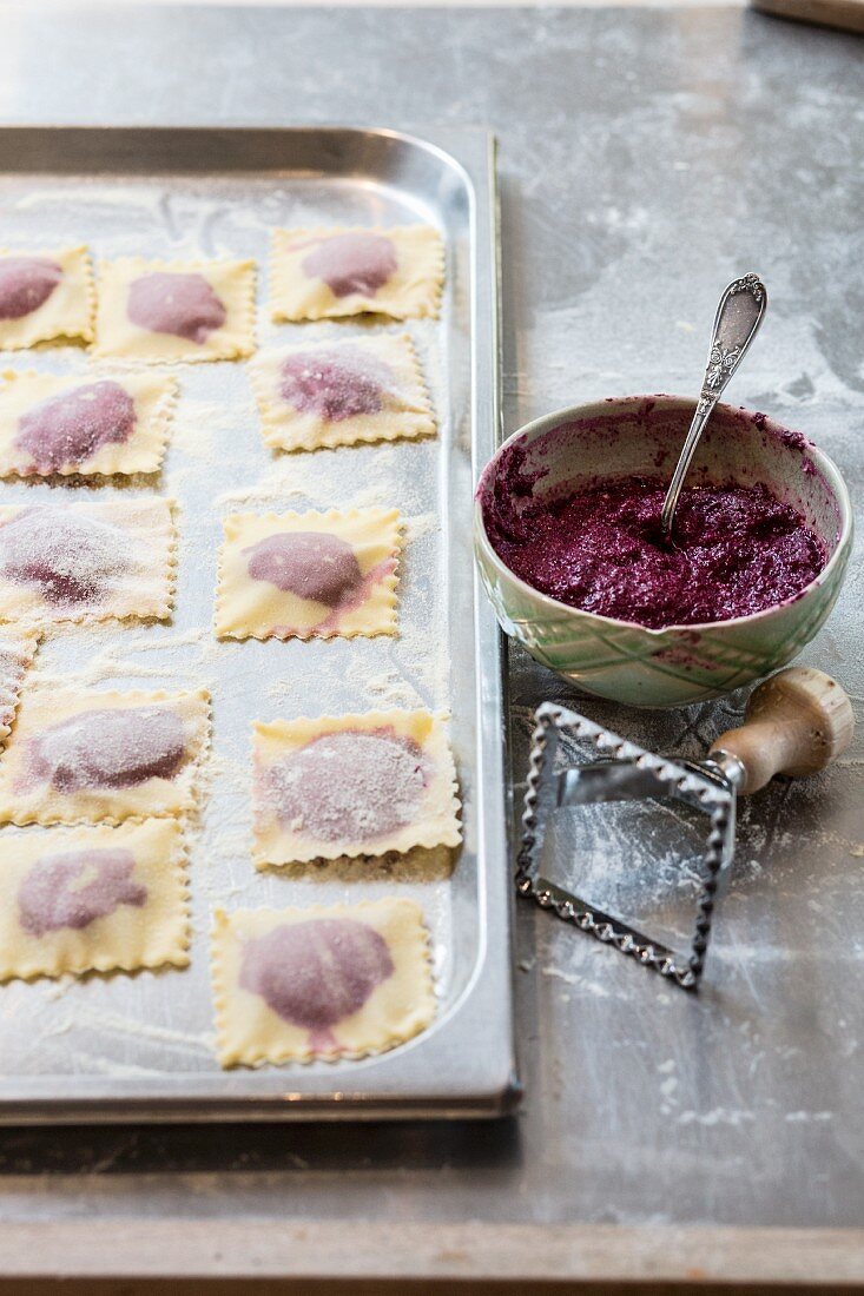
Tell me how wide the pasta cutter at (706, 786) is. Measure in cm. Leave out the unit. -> 8.6
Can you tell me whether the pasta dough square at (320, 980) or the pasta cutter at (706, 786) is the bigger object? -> pasta cutter
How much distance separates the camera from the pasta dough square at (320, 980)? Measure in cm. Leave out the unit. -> 65.6
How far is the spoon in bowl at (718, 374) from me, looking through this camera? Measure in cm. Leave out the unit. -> 74.9
